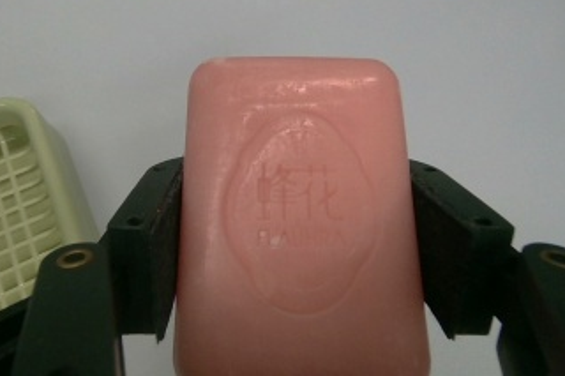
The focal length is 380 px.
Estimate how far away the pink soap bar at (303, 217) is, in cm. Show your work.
Real size ≈ 4.8 cm
Edge pixels: (182, 217), (412, 217)
Size in pixels = 412 - 182 = 230 px
Distance = focal length * real size / size in pixels = 380 * 4.8 / 230 = 7.9 cm
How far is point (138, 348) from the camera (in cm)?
17.4
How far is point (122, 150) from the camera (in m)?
0.220
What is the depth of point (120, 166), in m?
0.216
